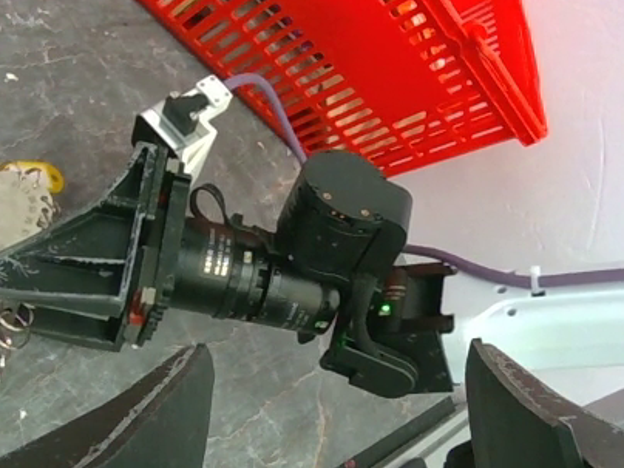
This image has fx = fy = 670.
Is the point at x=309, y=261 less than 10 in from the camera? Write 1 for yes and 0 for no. 0
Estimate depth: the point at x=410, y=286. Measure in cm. 42 cm
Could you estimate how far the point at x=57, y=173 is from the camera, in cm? 47 cm
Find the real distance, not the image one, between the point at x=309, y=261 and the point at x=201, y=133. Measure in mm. 121 mm
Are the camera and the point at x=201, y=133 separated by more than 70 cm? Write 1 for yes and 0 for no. 0
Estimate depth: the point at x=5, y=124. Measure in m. 0.46 m
